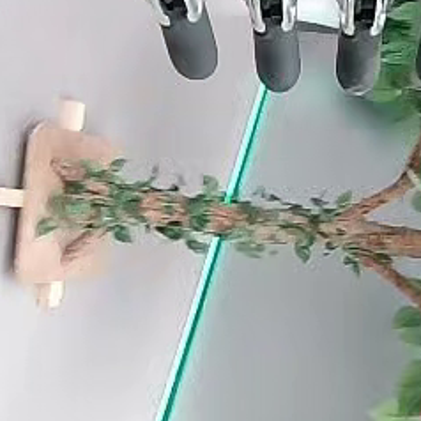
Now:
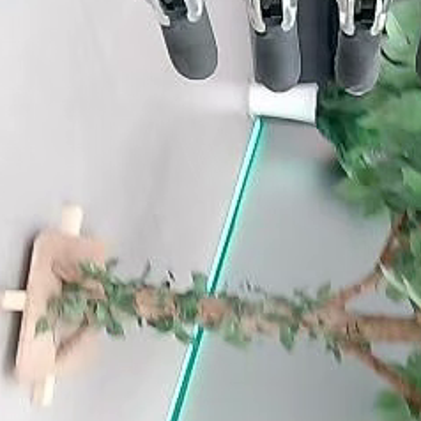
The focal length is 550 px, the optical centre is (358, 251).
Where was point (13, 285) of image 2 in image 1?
[9, 181]
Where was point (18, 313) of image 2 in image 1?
[16, 211]
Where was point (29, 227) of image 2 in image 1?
[24, 120]
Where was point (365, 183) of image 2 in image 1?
[394, 85]
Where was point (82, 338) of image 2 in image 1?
[87, 241]
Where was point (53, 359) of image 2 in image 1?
[59, 261]
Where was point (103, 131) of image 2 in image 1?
[104, 18]
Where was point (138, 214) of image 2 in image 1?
[147, 116]
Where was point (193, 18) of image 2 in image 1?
on the gripper
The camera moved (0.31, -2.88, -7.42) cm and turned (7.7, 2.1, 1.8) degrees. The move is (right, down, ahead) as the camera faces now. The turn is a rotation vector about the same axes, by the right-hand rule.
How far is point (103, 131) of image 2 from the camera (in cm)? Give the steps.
Match in image 1: (104, 18)
Lens distortion: small
Without the rotation = (104, 18) rotated by (-7.7, -2.1, -1.8) degrees = (85, 106)
Shift in y = 106 - 131 = -25 px
Pixels from centre = 106 - 251 = -145 px
Depth = (focal length * move down - pixels from centre * move ahead) / shift = (550 * (-2.88) - (-145) * (-7.42)) / (-25) = (-1584 - 1075.9) / (-25) = -2659.9 / (-25) = 106.4 cm
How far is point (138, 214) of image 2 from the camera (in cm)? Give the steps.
Match in image 1: (147, 116)
Lens distortion: small
Without the rotation = (147, 116) rotated by (-7.7, -2.1, -1.8) degrees = (126, 198)
Shift in y = 198 - 214 = -16 px
Pixels from centre = 198 - 251 = -53 px
Depth = (focal length * move down - pixels from centre * move ahead) / shift = (550 * (-2.88) - (-53) * (-7.42)) / (-16) = (-1584 - 393.26) / (-16) = -1977.26 / (-16) = 123.6 cm
